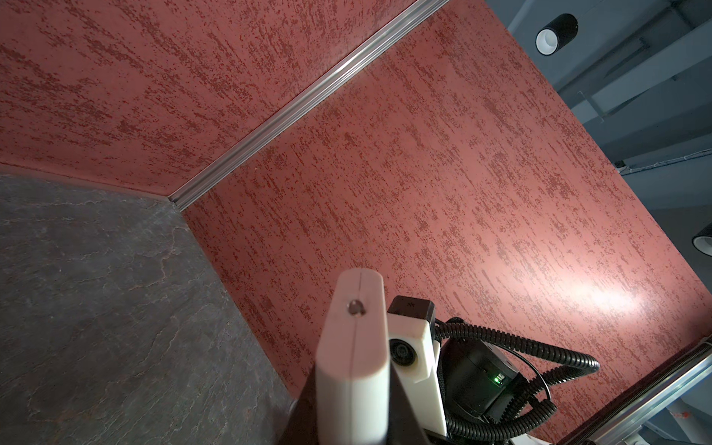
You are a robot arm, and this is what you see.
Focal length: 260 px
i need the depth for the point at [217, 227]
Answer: 67.2 centimeters
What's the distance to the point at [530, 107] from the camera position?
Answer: 65.9 centimeters
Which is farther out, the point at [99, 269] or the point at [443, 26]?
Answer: the point at [443, 26]
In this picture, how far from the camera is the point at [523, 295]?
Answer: 63.9 centimeters
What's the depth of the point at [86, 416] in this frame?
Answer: 25.9 centimeters
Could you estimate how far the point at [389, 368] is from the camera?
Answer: 8.4 centimeters
